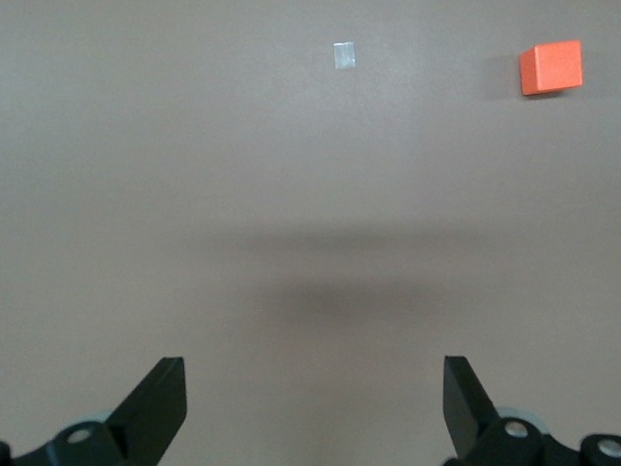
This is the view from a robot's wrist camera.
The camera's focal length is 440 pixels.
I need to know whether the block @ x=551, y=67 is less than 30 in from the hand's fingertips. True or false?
True.

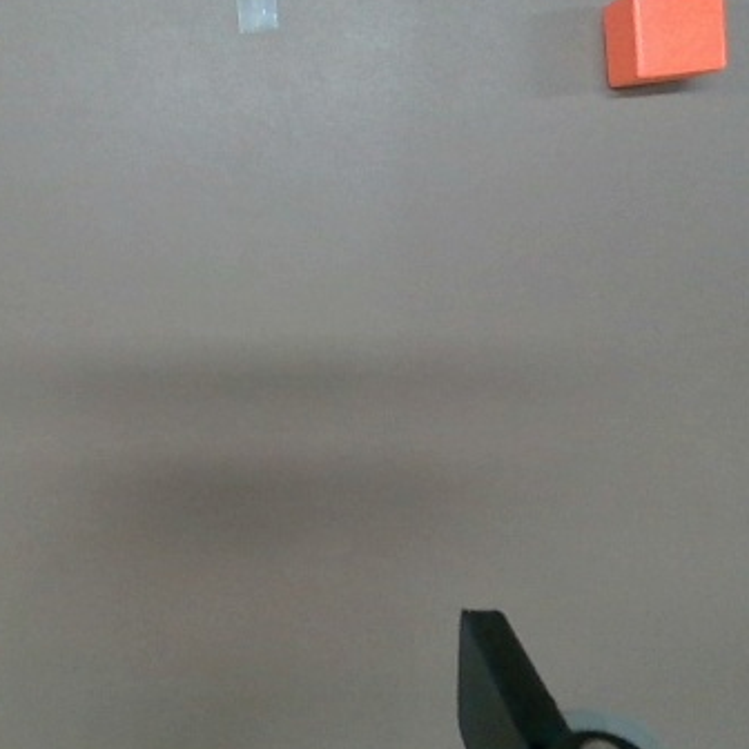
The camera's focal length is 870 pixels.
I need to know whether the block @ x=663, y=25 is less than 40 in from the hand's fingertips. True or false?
True.

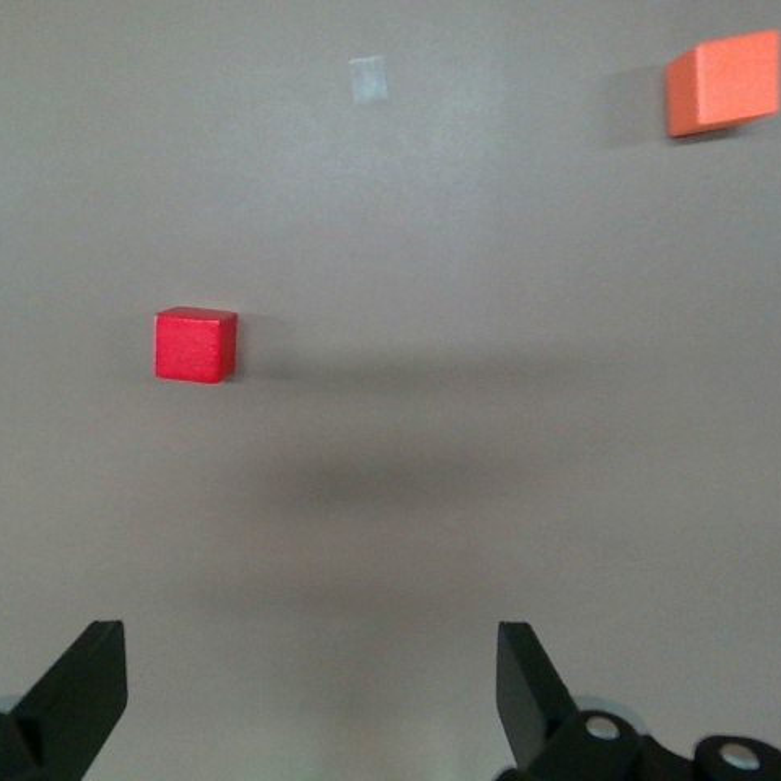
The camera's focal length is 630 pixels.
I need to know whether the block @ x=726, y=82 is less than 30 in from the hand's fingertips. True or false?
True.

